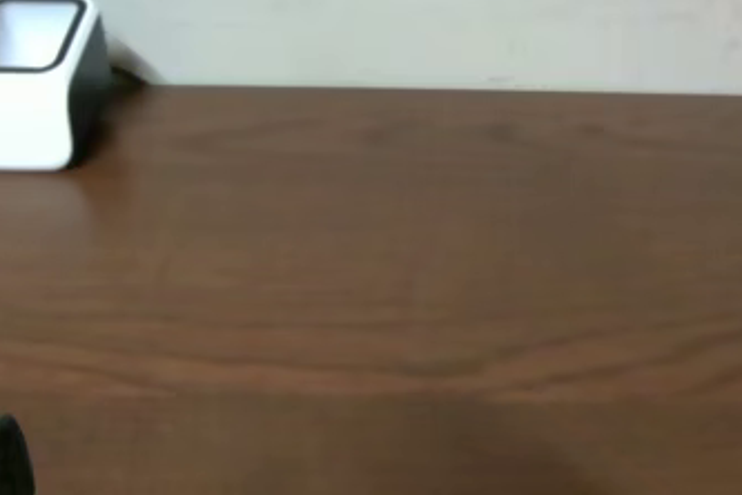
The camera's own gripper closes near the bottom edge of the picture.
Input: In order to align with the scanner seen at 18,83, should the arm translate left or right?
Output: left
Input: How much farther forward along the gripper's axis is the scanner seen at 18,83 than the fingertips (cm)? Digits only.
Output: 37.6
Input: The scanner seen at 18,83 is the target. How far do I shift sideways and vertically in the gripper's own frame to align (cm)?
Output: left 23.4, down 4.2
